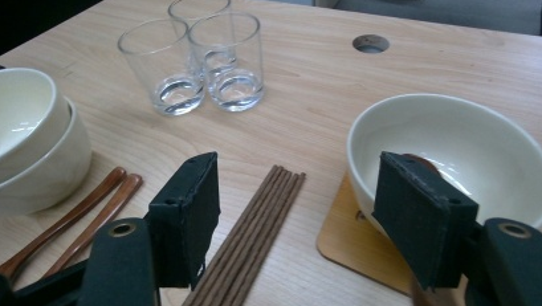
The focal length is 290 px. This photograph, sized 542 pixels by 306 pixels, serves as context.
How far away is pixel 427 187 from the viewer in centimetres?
7.6

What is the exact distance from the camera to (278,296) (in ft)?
0.67

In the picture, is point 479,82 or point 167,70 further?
point 479,82

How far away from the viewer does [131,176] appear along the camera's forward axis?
0.907 ft

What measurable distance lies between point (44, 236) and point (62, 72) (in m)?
0.29

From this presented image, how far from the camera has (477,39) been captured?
0.38 meters

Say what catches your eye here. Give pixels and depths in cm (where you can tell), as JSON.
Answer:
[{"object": "brown spoon", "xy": [431, 164]}, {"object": "wooden coaster", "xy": [351, 239], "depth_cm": 22.0}]

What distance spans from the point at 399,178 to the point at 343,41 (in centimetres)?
36.5

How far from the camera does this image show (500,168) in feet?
0.66

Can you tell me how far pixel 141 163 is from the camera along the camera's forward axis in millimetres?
297

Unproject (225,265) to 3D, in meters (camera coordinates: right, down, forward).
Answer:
(-0.034, 0.085, 0.218)

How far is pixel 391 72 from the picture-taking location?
1.158ft

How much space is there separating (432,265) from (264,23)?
460 mm

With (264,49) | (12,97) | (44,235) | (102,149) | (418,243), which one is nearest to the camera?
(418,243)

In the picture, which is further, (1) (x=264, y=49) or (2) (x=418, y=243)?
(1) (x=264, y=49)

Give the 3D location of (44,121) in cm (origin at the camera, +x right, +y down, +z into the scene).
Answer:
(-17.3, -2.4, 21.9)

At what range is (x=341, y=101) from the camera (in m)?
0.33

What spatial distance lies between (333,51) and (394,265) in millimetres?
291
